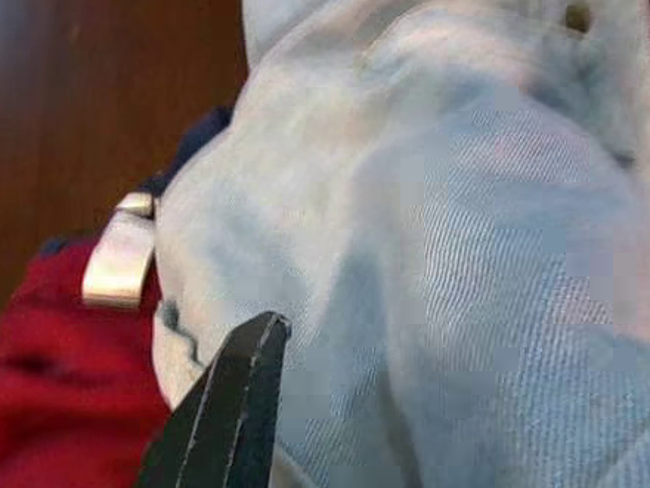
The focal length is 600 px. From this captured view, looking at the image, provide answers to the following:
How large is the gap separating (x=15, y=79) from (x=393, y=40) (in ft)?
0.80

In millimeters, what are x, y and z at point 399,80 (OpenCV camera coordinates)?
(24, -53, 196)

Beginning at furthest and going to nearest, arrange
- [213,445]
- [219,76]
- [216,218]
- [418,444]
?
[219,76] → [216,218] → [418,444] → [213,445]

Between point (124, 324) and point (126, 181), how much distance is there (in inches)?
4.84

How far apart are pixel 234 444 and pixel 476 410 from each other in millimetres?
42

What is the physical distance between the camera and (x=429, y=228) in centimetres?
12.8

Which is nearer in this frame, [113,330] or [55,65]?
[113,330]

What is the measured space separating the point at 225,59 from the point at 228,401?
0.28 meters

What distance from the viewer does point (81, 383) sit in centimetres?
24.1

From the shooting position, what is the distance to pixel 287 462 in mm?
114

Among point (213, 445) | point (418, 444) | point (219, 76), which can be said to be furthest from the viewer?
point (219, 76)

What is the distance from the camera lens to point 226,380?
0.09 metres

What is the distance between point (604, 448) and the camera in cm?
7.9

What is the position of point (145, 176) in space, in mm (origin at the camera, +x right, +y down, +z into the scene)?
(-100, -38, 346)

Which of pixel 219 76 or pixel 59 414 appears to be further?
pixel 219 76

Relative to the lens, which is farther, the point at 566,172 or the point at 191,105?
the point at 191,105

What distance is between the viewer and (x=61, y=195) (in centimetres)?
35.4

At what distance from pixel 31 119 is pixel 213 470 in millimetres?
335

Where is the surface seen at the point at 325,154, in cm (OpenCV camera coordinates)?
(0.0, -2.9, 19.3)

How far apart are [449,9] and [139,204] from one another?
0.16m

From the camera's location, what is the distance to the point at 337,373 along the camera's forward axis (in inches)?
5.15

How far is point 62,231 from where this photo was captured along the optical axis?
356mm

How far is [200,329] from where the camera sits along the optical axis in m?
0.17
